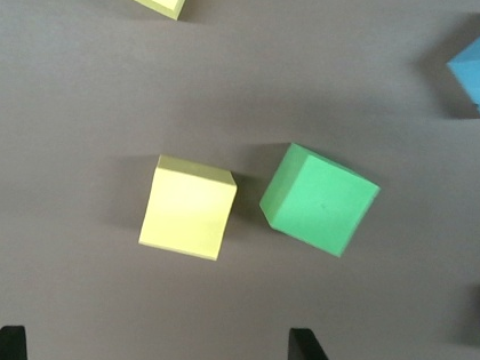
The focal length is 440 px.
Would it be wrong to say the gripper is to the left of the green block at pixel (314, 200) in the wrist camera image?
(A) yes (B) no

B

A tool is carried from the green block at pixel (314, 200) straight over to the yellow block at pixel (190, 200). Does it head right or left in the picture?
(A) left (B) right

A

